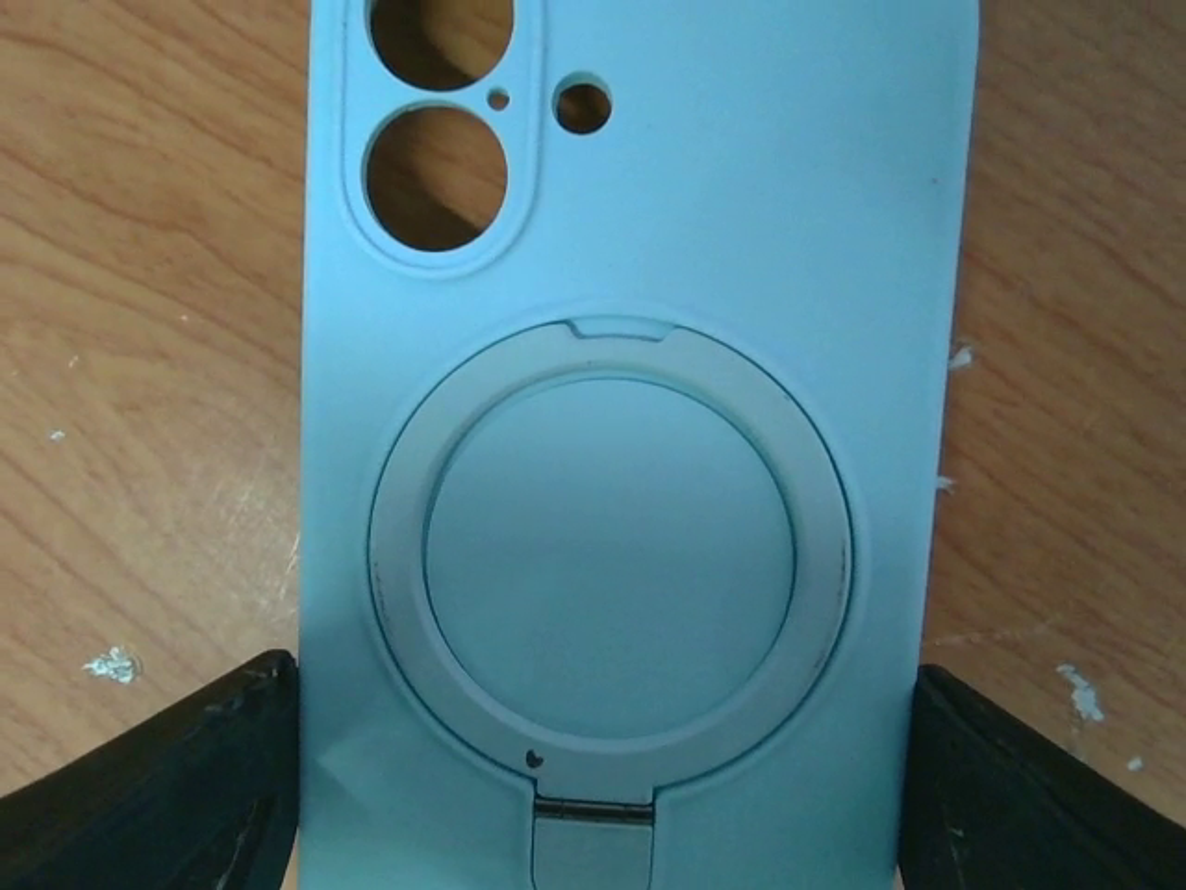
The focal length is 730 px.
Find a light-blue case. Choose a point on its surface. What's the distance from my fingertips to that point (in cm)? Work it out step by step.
Where the fingertips would meet: pixel (603, 688), depth ≈ 9.6 cm
Light-blue case: pixel (619, 458), depth ≈ 8.4 cm
Forward = object depth − fingertip depth = 8.4 − 9.6 = -1.2 cm
Right of the fingertips ≈ 0.2 cm
Down from the fingertips ≈ -3.1 cm
Distance = √(forward² + right² + down²) = √((-1.2)² + 0.2² + (-3.1)²) = 3.3 cm
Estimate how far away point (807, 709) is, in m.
0.09
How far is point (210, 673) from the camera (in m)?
0.10
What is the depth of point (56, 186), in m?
0.10
